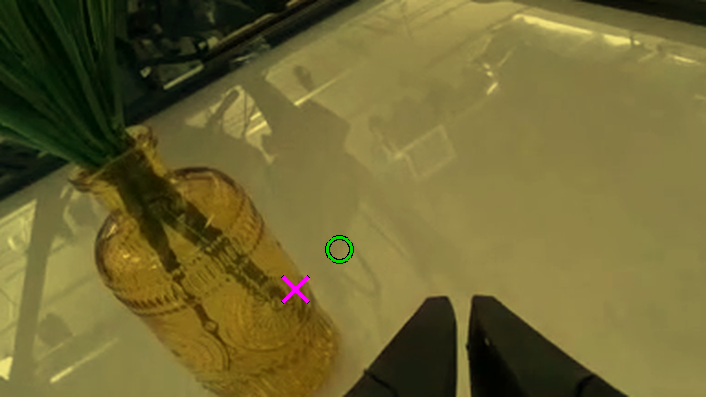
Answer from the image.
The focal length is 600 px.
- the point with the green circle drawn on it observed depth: 0.332 metres
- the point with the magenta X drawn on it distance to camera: 0.248 metres
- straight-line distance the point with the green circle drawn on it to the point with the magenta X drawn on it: 0.086 metres
